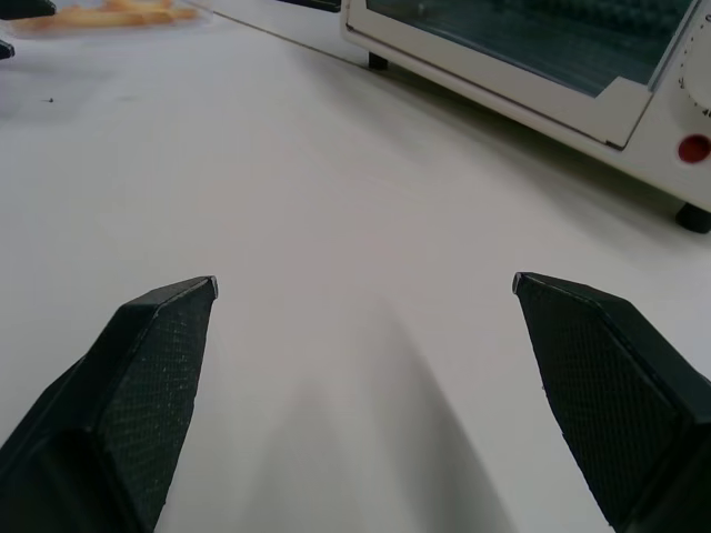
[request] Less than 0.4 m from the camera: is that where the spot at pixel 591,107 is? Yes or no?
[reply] yes
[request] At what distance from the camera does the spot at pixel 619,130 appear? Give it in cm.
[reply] 21.4
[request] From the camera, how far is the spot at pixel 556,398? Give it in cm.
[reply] 8.4
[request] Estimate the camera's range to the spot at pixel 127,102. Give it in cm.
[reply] 27.4
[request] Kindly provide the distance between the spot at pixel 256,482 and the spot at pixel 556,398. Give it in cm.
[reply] 6.8
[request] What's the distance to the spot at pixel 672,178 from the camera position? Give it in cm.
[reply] 20.3
